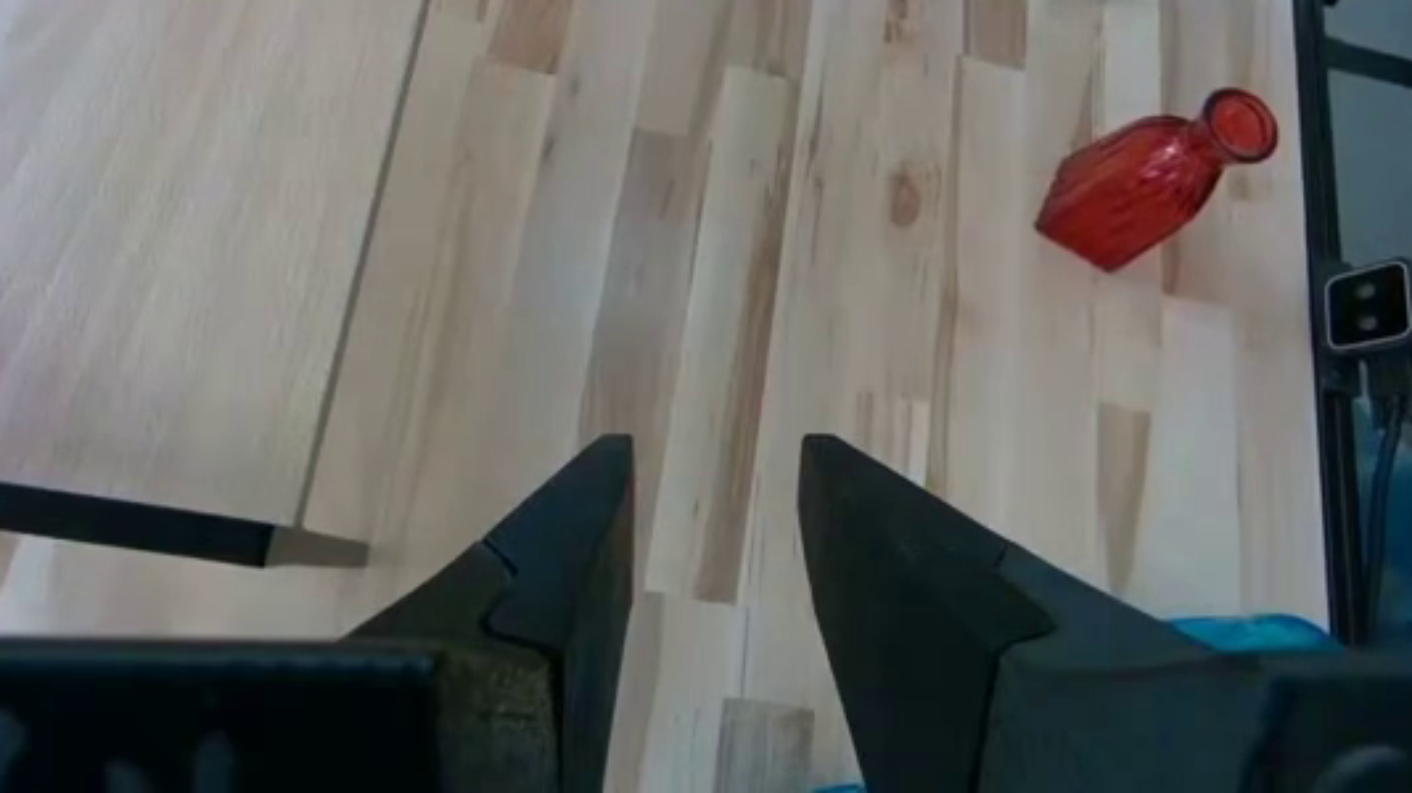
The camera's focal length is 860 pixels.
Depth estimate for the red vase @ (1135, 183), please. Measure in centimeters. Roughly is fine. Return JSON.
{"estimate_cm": 42}
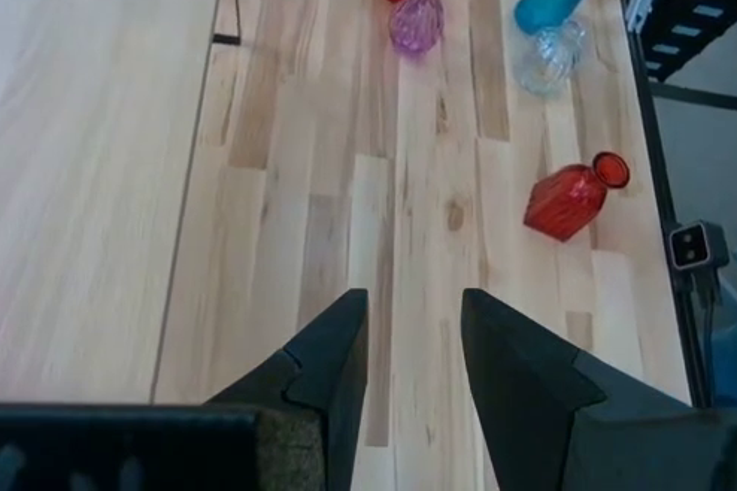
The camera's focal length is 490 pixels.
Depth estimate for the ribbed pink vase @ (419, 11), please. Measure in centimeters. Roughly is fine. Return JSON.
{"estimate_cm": 51}
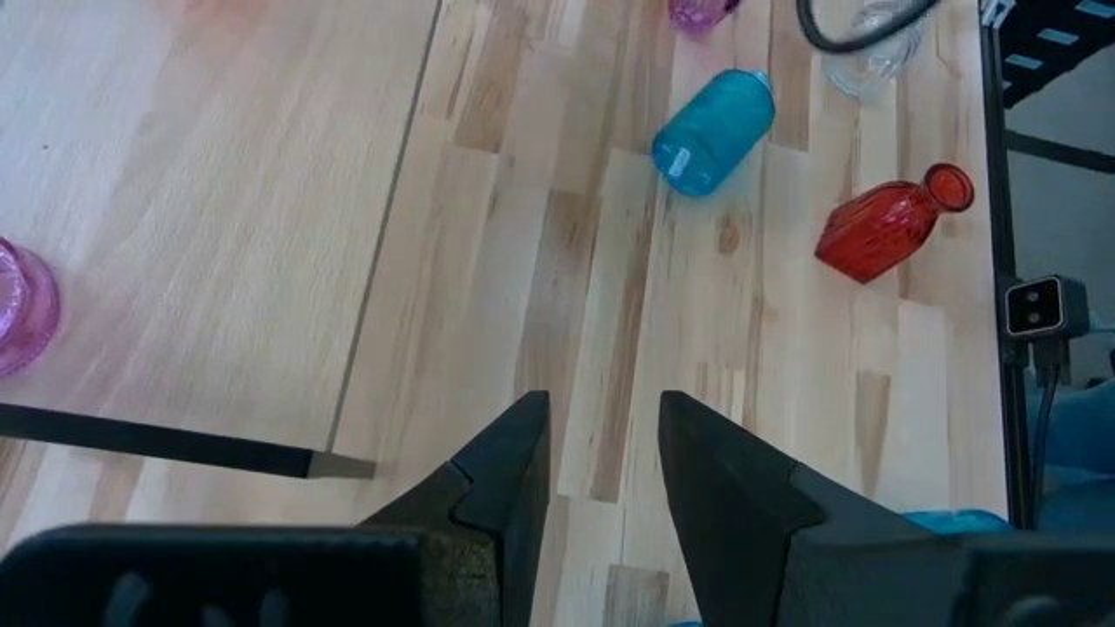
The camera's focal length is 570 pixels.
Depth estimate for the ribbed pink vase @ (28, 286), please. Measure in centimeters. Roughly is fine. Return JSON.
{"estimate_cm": 23}
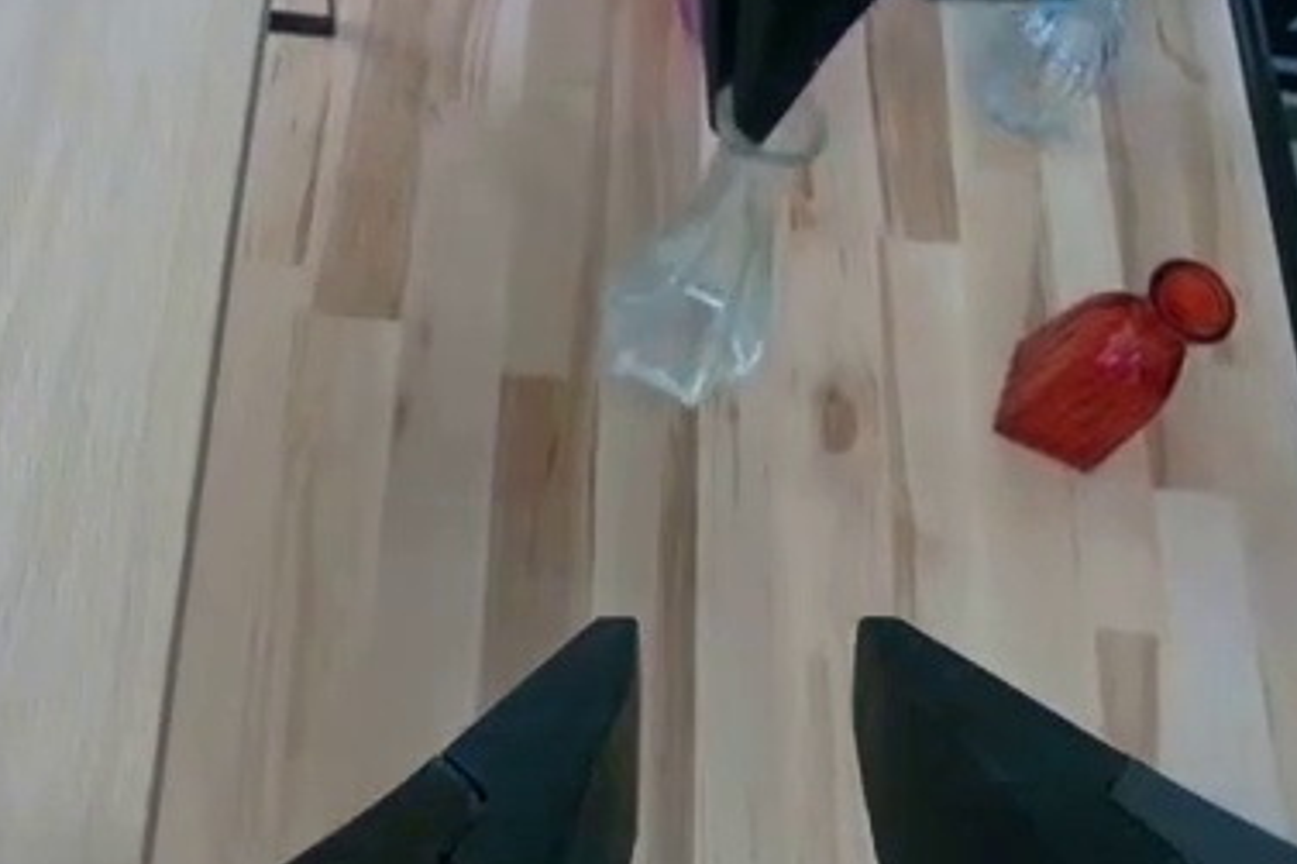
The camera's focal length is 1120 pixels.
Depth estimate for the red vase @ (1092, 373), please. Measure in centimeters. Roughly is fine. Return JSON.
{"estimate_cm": 48}
